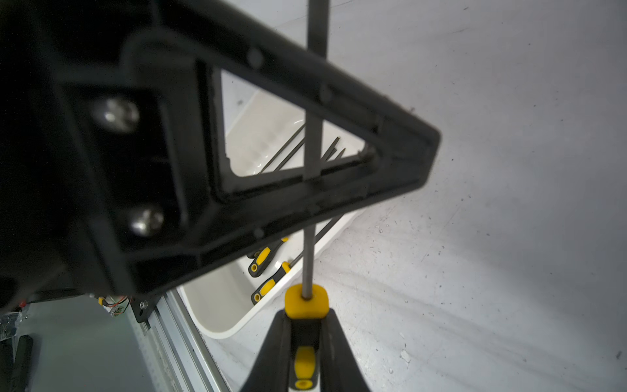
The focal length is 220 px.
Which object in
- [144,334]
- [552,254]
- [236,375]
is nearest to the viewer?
[552,254]

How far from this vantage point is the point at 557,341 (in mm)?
155

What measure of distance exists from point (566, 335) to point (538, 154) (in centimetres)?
12.5

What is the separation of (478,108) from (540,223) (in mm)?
103

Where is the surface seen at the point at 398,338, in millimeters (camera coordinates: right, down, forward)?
(84, 120, 199)

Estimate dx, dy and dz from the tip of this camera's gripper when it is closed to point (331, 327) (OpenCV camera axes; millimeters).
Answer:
(8, -6, -16)

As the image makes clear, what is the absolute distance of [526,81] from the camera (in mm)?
191

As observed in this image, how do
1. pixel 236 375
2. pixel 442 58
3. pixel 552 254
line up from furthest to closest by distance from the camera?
pixel 236 375 > pixel 442 58 > pixel 552 254

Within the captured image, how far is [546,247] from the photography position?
166mm

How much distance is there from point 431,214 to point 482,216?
38mm

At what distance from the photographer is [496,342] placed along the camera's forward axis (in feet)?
0.555

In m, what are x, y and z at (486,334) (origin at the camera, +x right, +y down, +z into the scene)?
(0.142, 0.102, 0.172)

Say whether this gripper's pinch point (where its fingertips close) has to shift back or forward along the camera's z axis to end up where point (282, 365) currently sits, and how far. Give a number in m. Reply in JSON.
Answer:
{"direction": "back", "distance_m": 0.032}

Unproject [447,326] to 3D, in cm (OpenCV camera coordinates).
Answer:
(11.9, 10.2, 18.4)

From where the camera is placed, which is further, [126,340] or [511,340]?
[126,340]

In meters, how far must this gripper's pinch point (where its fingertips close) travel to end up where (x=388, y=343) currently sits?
0.151

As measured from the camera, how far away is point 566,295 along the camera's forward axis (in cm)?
15.7

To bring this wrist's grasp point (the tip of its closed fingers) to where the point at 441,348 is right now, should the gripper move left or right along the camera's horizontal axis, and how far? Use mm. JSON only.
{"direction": "right", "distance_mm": 113}

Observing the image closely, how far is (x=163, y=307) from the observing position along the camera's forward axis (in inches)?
13.90

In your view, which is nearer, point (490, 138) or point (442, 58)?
point (490, 138)

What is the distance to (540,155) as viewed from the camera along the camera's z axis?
177mm

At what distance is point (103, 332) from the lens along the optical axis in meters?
0.417

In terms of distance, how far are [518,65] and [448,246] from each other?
164 mm

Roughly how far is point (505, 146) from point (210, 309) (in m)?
0.323

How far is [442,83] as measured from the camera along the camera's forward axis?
0.221m

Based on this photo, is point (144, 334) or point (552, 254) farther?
point (144, 334)

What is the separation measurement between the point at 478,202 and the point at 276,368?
207mm
